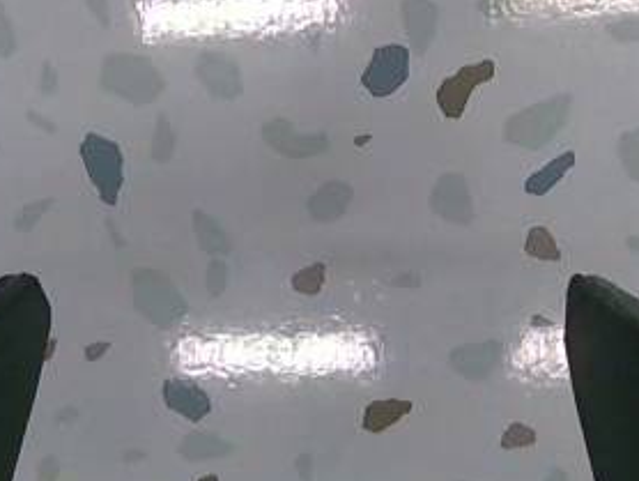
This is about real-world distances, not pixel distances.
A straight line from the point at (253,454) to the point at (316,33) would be 126 millimetres long.
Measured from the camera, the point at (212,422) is 276 millimetres away.
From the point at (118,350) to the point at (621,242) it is 151 millimetres.
